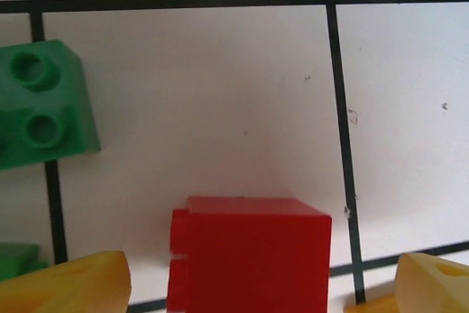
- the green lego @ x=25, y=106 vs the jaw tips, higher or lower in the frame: higher
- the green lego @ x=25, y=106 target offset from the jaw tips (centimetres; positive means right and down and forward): (-6.2, -3.9, +1.8)
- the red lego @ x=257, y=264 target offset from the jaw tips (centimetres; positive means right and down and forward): (-0.1, -0.2, +0.0)
